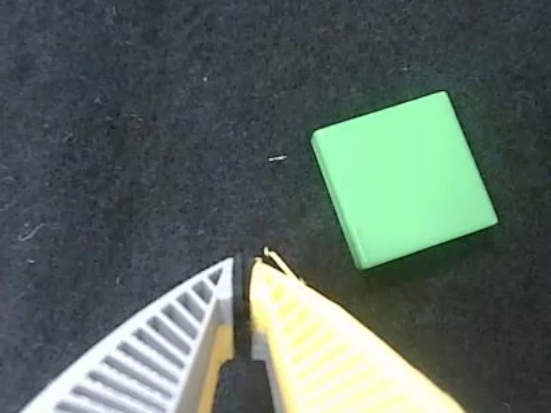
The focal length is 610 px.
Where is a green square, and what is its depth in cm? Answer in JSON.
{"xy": [404, 180], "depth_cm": 14.5}
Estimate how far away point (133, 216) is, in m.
0.149
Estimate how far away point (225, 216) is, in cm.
15.0
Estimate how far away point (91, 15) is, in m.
0.156
